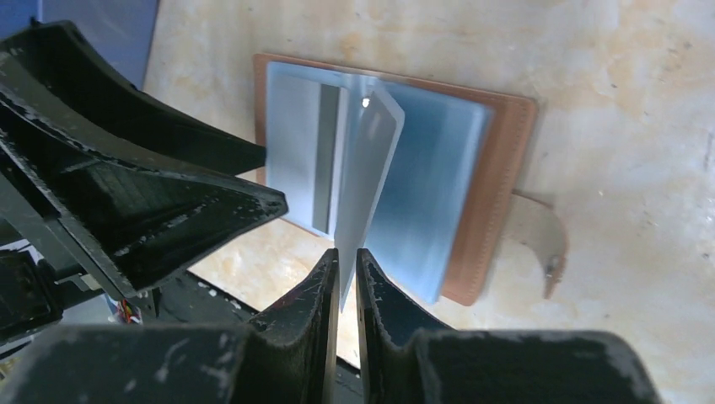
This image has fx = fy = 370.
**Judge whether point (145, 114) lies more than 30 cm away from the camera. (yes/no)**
No

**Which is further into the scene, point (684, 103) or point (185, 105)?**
Point (185, 105)

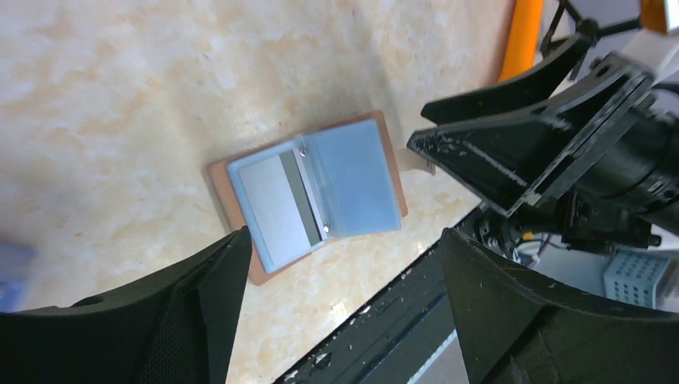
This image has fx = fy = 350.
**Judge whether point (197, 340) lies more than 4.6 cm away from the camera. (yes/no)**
Yes

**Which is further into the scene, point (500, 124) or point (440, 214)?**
Point (440, 214)

